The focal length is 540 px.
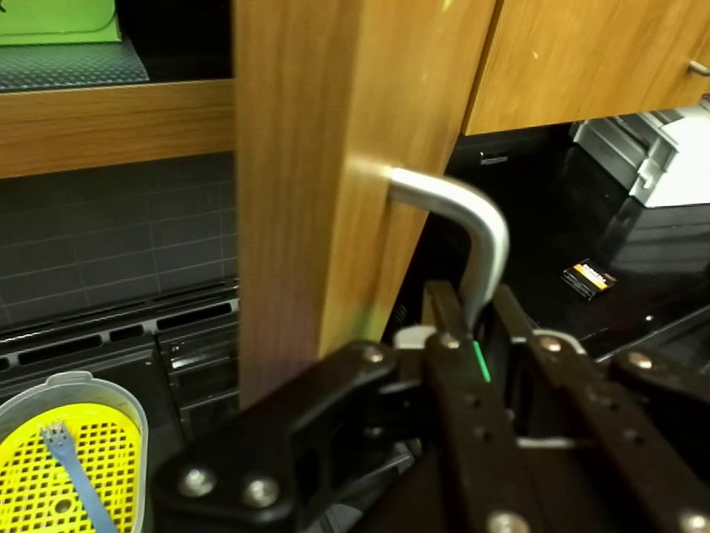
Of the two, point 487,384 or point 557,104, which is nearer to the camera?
point 487,384

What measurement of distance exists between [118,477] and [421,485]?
2.071 ft

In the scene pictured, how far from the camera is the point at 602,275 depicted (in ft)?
2.38

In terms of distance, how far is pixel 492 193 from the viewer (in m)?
0.85

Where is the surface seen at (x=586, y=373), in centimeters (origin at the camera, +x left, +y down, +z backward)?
(-4.9, 2.3, -11.4)

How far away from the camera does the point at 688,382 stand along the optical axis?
0.11 meters

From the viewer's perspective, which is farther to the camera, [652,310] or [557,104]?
[652,310]

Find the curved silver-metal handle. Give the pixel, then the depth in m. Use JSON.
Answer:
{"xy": [490, 233], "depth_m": 0.142}

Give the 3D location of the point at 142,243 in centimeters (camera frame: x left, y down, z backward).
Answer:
(29.2, -3.1, -75.9)

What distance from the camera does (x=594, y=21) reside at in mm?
456

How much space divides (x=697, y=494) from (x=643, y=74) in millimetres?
570

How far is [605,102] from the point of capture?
542 mm

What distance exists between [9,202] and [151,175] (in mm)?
159

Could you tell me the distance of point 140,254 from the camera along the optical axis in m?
0.77

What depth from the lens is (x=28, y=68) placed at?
1.129 ft

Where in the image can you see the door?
(338, 186)

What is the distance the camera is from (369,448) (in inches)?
4.74

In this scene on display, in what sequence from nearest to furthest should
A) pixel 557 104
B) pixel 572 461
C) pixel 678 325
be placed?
pixel 572 461 → pixel 557 104 → pixel 678 325

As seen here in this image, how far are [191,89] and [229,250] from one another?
1.573 ft
